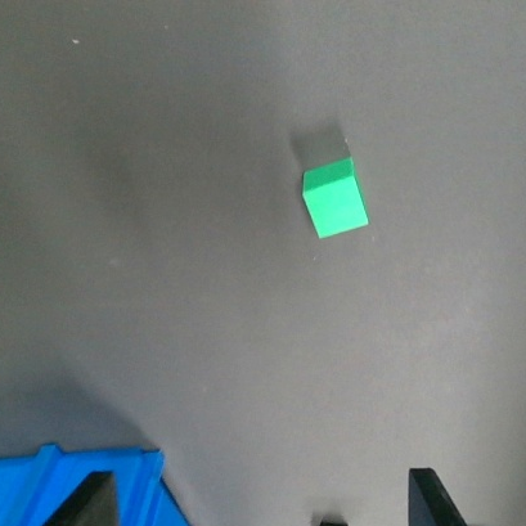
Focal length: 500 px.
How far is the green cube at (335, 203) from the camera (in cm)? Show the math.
True size ≈ 4.5 cm
Endpoints: (324, 166), (343, 230)
Size in the image = √((343 - 324)² + (230 - 166)²) = 67 px
Distance = focal length × true size / size in the image = 500 × 4.5 / 67 = 33.6 cm
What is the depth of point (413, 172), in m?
0.346
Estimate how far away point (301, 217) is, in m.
0.371
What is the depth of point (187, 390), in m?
0.492
